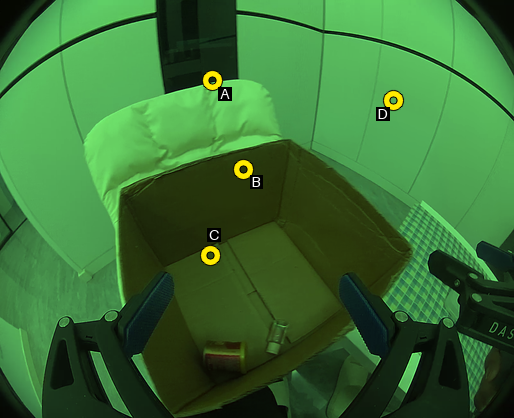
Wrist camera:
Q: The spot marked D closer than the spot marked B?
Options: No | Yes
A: No
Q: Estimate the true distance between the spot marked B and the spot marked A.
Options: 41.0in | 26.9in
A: 26.9in
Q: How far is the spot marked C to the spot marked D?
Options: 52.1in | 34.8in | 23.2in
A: 52.1in
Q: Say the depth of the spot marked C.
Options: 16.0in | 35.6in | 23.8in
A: 16.0in
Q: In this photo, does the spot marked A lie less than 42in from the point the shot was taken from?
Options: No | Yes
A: Yes
